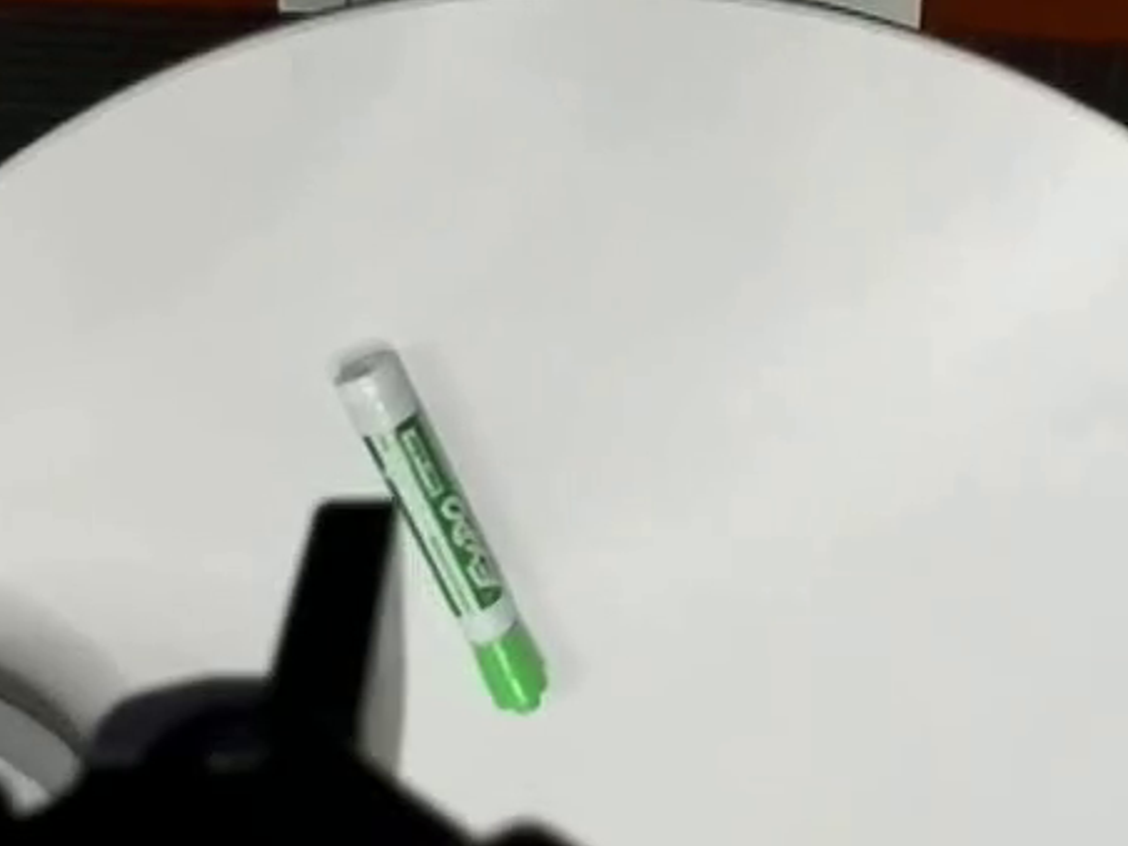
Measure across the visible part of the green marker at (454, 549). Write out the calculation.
Actual size: about 12.6 cm
Edges: (355, 351), (533, 706)
Size in the image = sqrt((533 - 355)^2 + (706 - 351)^2) = 397 px
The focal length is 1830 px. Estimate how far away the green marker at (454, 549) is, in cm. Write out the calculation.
Depth = focal length * actual size / size in the image = 1830 * 12.6 / 397 = 58.1 cm
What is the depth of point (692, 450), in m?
0.551
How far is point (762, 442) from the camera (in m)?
0.551
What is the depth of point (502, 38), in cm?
50.5
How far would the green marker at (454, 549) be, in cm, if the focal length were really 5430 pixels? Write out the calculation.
Depth = focal length * actual size / size in the image = 5430 * 12.6 / 397 = 172.3 cm
